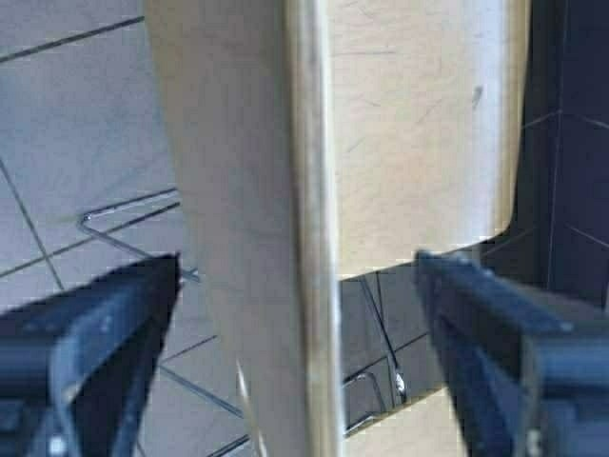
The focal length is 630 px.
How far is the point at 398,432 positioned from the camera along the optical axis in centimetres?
84.0

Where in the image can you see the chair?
[247, 144]
